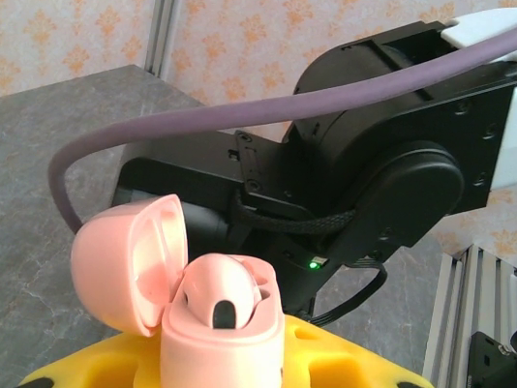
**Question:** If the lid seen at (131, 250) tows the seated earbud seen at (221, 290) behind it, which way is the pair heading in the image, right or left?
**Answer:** left

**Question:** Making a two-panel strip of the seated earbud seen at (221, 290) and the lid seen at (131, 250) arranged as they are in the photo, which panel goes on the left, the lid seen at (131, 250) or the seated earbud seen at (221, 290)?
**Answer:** the lid

